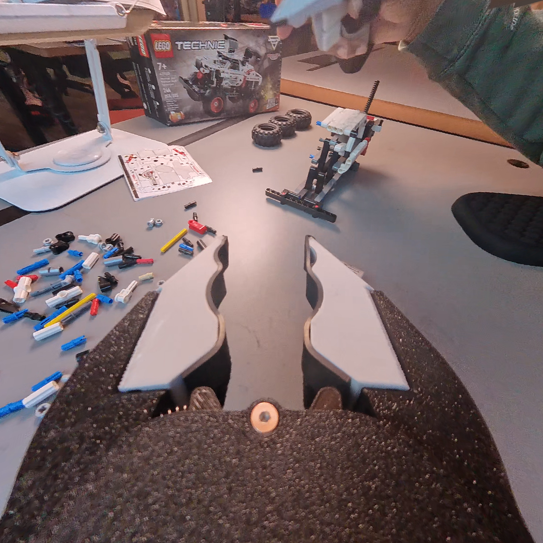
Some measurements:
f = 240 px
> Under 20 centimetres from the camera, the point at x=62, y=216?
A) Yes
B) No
B
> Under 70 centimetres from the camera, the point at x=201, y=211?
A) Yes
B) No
A
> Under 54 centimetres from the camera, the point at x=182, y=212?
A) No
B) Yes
B
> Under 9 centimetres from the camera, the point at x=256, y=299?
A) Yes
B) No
B
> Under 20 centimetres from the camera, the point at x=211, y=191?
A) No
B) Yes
A
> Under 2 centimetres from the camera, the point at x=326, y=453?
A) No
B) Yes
A
